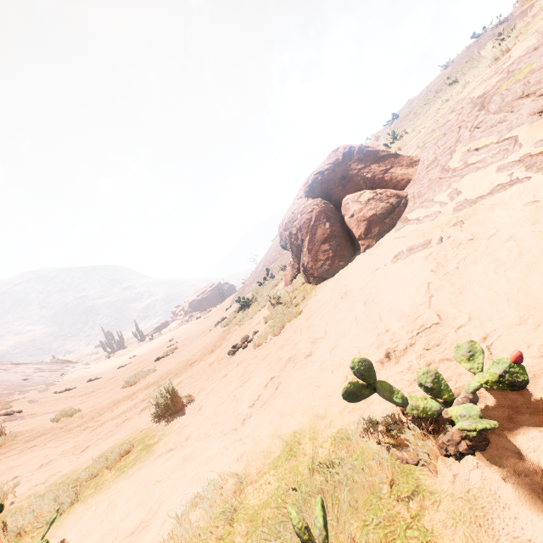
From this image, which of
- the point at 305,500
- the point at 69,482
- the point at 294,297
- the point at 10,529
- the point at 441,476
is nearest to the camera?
the point at 441,476

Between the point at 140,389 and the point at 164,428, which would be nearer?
the point at 164,428

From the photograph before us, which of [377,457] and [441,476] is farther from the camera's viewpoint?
[377,457]

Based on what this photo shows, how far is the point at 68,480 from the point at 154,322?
83382 millimetres

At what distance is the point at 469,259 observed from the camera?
2.72 metres

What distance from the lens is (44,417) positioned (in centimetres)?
708

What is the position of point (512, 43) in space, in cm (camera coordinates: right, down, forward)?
(536, -506, 603)

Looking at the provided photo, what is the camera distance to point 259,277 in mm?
13219

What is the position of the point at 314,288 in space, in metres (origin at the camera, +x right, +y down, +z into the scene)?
(0.91, 0.35, 5.75)

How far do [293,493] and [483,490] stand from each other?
0.86 m

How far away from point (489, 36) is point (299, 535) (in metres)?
19.0

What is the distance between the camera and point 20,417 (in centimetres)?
753

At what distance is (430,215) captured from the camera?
4301 mm

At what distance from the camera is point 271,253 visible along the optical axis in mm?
13727

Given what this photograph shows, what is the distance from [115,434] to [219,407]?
212cm

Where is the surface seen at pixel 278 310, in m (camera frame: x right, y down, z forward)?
(0.15, 0.82, 5.73)

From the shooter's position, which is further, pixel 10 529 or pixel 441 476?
pixel 10 529

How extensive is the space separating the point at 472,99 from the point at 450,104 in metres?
1.61

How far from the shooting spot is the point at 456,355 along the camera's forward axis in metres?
1.47

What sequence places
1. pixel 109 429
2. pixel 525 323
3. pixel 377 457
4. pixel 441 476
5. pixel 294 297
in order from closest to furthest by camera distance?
pixel 441 476, pixel 377 457, pixel 525 323, pixel 109 429, pixel 294 297

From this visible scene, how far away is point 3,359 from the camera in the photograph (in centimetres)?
7150

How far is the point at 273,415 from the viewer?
2.39 m

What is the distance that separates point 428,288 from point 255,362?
251 cm
